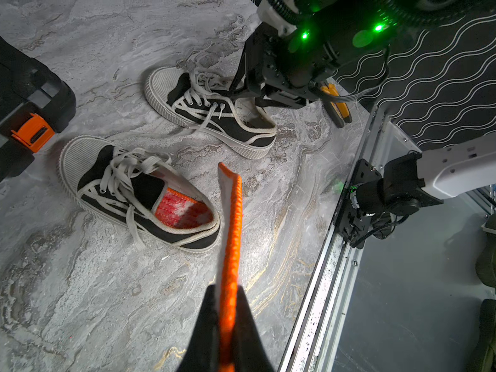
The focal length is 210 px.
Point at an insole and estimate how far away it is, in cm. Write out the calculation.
Pixel: (181, 210)
Endpoints: (178, 228), (191, 198)
Size in the image = √((191 − 178)² + (228 − 198)²) = 33 px
Actual size ≈ 4.3 cm
Distance = focal length × actual size ÷ size in the image = 210 × 4.3 ÷ 33 = 27.4 cm
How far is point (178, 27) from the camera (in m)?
0.445
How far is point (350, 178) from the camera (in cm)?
49.5
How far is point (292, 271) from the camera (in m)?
0.383
